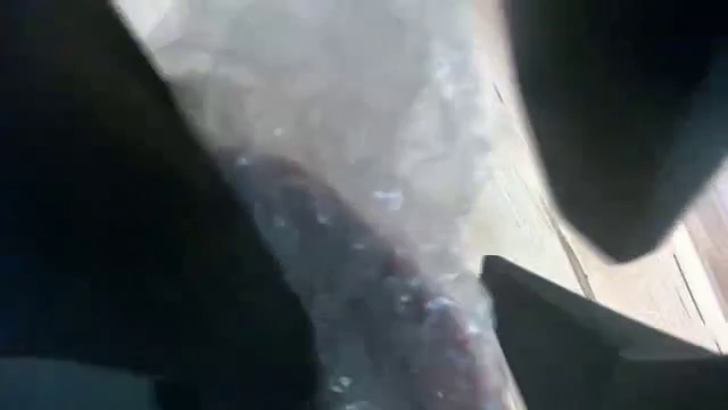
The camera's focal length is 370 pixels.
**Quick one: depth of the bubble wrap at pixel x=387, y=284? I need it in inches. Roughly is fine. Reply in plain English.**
The scene depth at the bubble wrap at pixel x=387, y=284 is 5in.

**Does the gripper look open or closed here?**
Open, with its dark fingers apart

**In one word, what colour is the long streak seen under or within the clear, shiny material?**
Reddish

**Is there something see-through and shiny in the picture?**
Yes, there is.

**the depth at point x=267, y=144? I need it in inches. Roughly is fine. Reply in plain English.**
The z-distance from the camera to point x=267, y=144 is 5in.

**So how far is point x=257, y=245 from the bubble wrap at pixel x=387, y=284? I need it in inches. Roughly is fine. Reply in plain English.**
The bubble wrap at pixel x=387, y=284 lies at a distance from point x=257, y=245 of about 2in.

